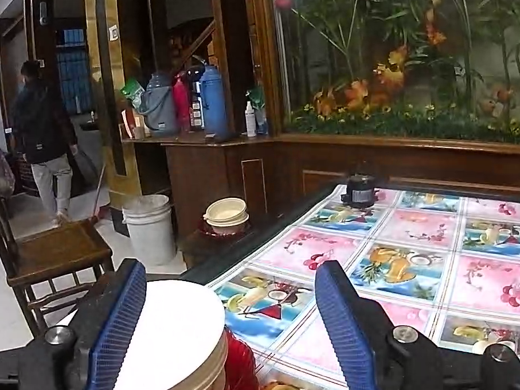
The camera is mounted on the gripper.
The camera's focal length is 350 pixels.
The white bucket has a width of 10.5 inches.
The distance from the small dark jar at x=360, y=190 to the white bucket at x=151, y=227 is 61.0 inches.
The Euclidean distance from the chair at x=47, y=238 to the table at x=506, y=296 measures 60.3 inches.
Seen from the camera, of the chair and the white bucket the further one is the white bucket.
